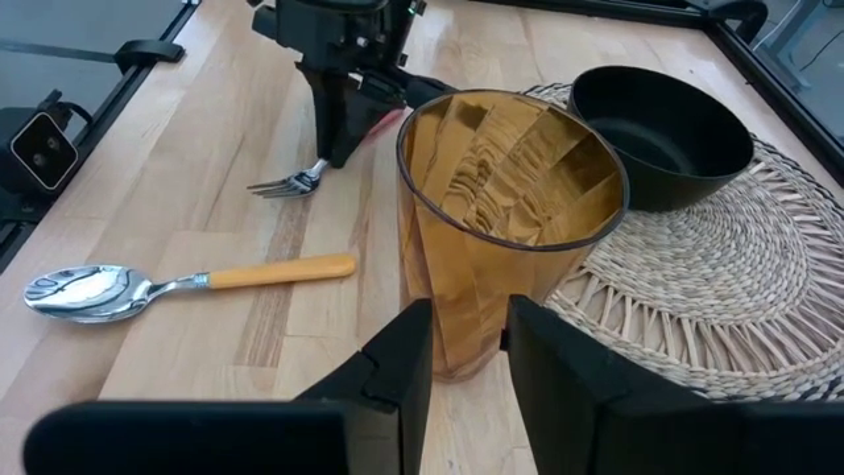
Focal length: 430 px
> To push the spoon @ column 92, row 294 off the nearer of the photo's left and right edges, which side of it do I poke, right or left?
right
> Using the usual image convention with the origin at the top-left corner, which has a greater row index: the spoon @ column 92, row 294 or the amber faceted cup @ column 514, row 180?
the spoon
